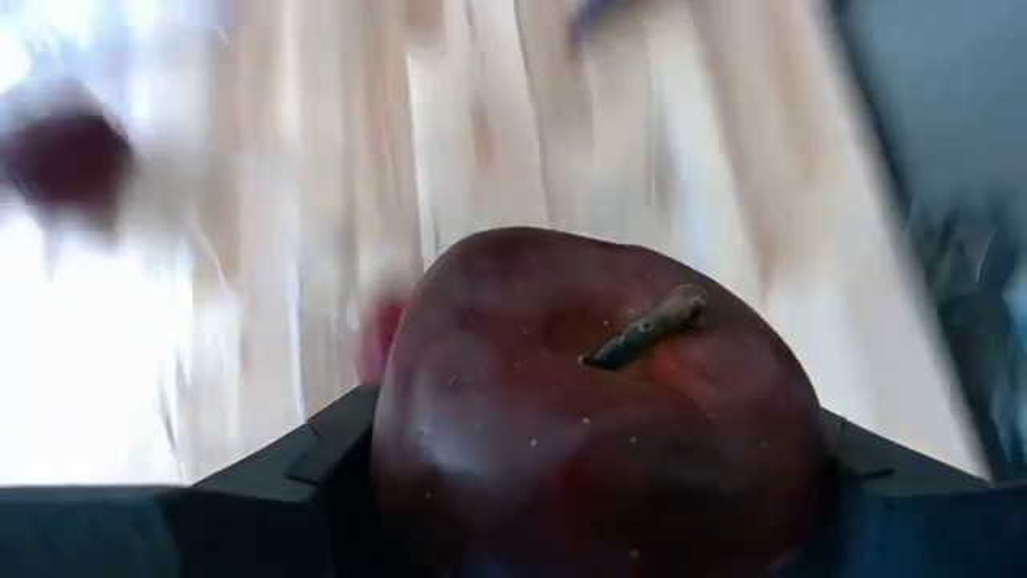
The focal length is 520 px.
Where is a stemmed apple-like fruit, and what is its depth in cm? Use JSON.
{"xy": [602, 410], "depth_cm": 6.2}
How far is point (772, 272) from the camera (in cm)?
34.4
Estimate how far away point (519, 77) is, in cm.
39.5
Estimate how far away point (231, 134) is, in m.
0.399
